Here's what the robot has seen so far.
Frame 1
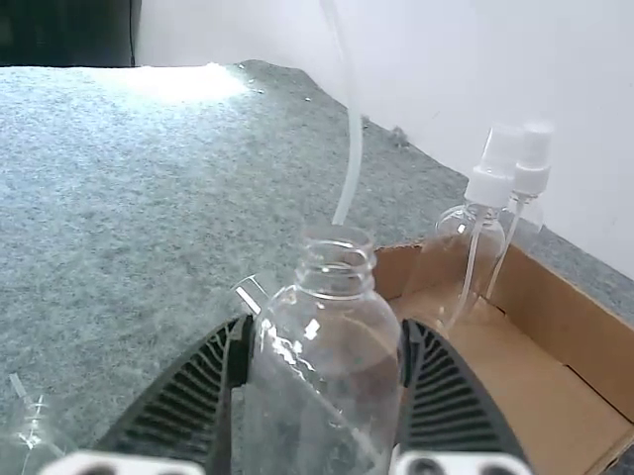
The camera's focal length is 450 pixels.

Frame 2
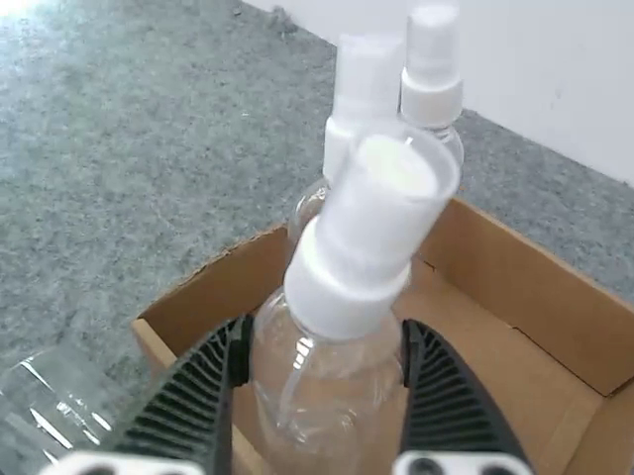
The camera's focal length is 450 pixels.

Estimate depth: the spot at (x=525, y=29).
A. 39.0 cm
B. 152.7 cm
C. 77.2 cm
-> A. 39.0 cm
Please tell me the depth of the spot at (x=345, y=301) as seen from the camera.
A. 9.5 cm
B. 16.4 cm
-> A. 9.5 cm
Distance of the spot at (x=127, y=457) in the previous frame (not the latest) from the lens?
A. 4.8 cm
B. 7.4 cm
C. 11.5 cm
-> B. 7.4 cm
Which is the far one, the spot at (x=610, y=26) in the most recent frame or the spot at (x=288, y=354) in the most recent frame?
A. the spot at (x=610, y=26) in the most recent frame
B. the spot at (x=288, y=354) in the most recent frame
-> A. the spot at (x=610, y=26) in the most recent frame
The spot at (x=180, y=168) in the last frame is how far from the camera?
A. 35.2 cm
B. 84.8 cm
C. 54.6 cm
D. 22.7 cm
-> A. 35.2 cm
